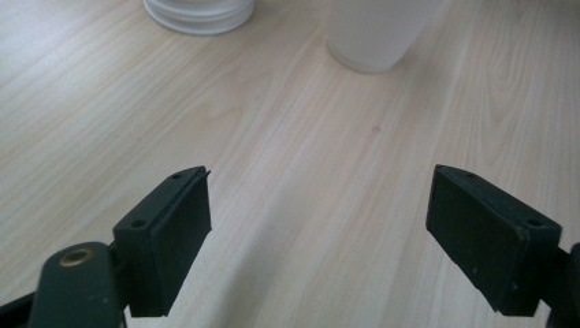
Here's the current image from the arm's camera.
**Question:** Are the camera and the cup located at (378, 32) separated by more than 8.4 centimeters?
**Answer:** Yes.

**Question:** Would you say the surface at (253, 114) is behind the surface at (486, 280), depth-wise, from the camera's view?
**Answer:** Yes.

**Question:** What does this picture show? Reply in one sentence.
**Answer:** A dark two-fingered gripper is above a pale wood-grain surface, with two whitish objects, one ridged and one smooth and cup-like, partly visible at the top edge.

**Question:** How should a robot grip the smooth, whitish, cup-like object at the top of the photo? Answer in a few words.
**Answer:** Gently by its sides, keeping it upright.

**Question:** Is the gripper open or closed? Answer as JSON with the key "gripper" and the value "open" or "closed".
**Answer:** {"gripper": "open"}

